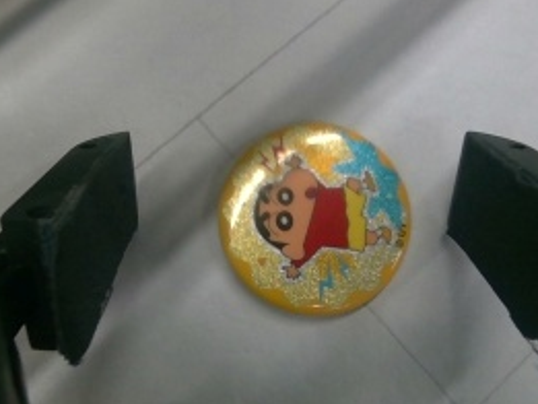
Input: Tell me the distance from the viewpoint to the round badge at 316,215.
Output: 3.9 in
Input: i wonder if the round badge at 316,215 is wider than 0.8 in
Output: yep
